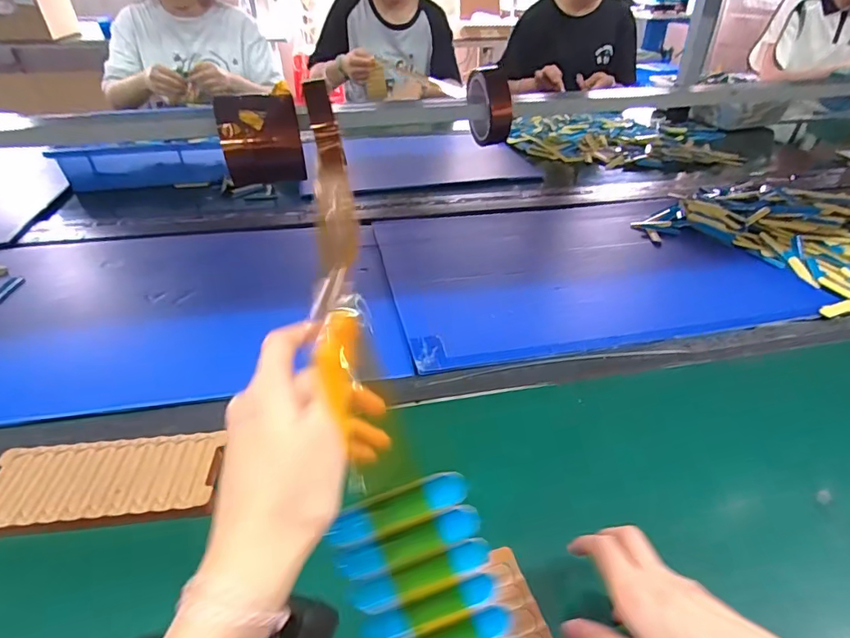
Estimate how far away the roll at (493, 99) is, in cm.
66.9
